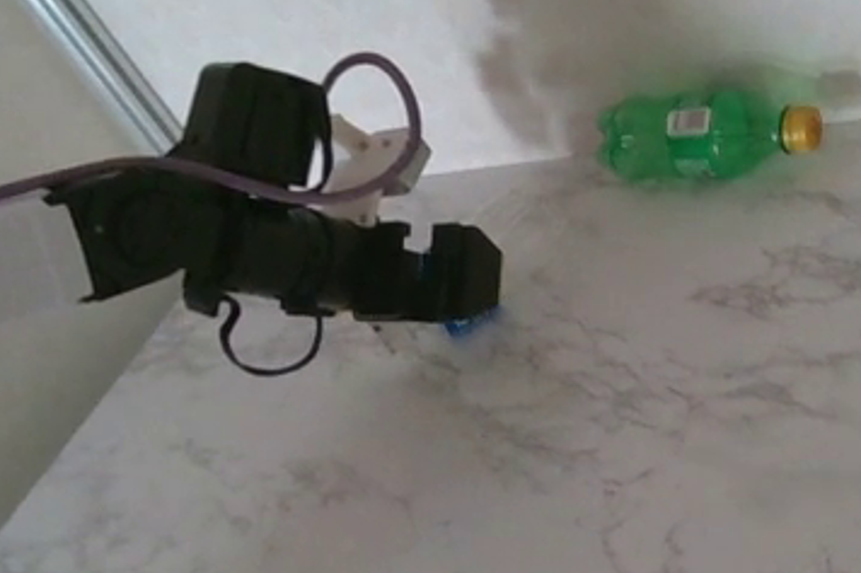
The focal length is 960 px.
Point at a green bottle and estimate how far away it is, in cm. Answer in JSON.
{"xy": [702, 131], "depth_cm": 64.4}
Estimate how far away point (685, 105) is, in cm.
66.1
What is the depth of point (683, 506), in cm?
50.5
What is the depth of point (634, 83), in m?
0.72
